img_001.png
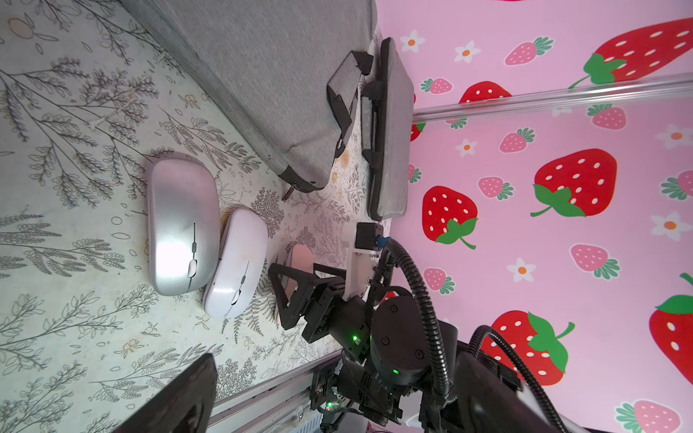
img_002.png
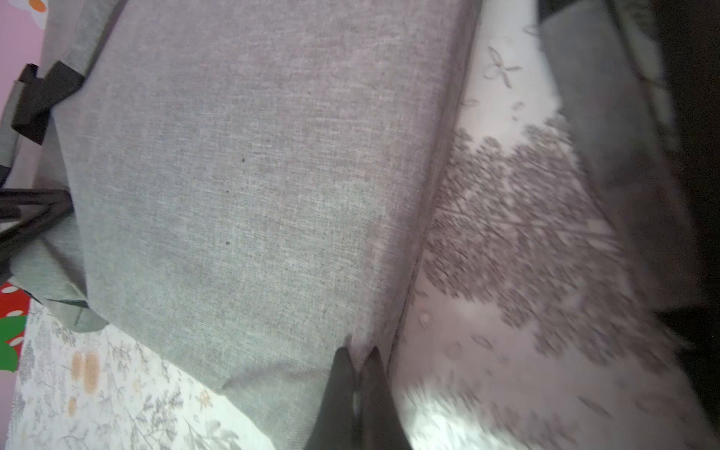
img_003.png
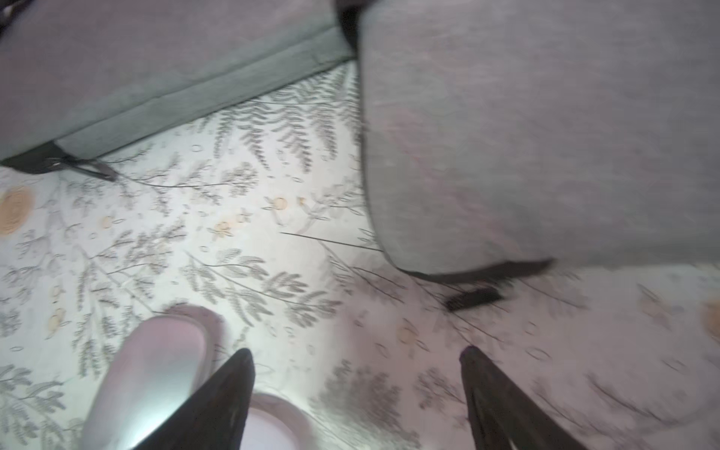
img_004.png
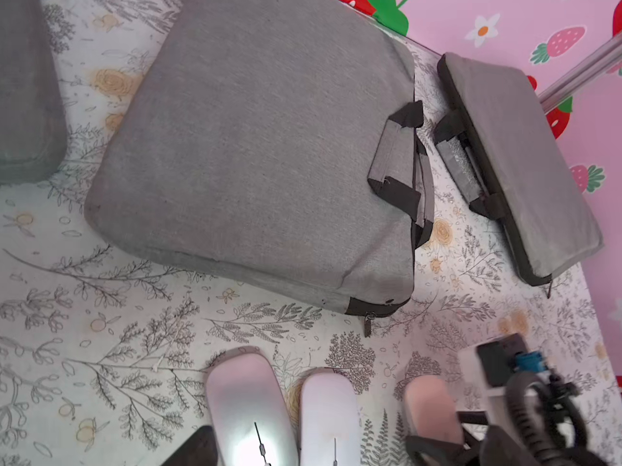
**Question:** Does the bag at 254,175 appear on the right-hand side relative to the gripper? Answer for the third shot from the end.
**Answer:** no

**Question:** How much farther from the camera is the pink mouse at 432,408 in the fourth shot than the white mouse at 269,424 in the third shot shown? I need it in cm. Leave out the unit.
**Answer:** 20.0

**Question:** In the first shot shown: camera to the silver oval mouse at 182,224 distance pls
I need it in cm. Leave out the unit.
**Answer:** 19.9

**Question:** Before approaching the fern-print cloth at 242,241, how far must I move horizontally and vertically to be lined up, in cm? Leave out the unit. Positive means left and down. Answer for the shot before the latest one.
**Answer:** (+7.6, -0.3)

